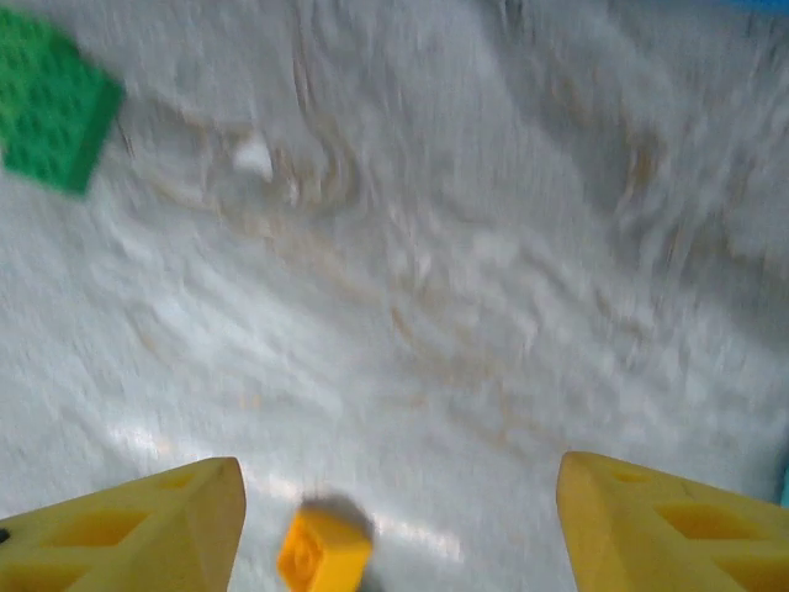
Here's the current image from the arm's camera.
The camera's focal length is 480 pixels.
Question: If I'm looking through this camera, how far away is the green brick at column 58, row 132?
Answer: Estimated at 23.2 cm.

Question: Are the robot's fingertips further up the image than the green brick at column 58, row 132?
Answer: No.

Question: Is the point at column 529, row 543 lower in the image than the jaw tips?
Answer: Yes.

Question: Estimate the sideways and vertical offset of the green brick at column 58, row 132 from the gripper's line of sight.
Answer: 16.5 cm left and 4.5 cm up in the end effector's frame.

